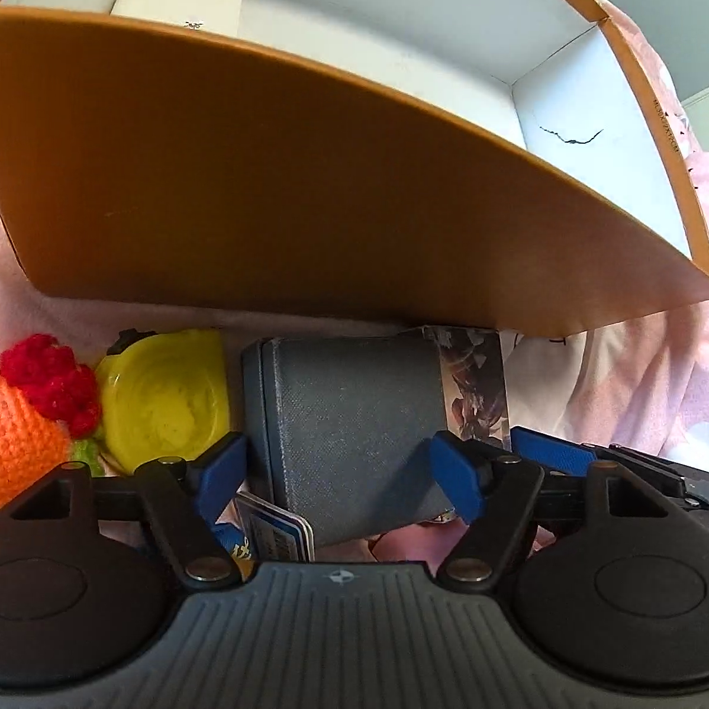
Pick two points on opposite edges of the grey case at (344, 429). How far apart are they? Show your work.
True span ≈ 6.7 cm
Edges: (340, 338), (351, 540)
Span in pixels = sqrt((351 - 340)^2 + (540 - 338)^2) = 202 px
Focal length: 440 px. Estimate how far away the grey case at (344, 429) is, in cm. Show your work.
Depth = focal length * true span / span in pixels = 440 * 6.7 / 202 = 14.6 cm
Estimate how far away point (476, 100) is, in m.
0.276
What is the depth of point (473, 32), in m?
0.250
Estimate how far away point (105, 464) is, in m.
0.114
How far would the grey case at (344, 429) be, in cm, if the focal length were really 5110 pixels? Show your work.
Depth = focal length * true span / span in pixels = 5110 * 6.7 / 202 = 169.5 cm
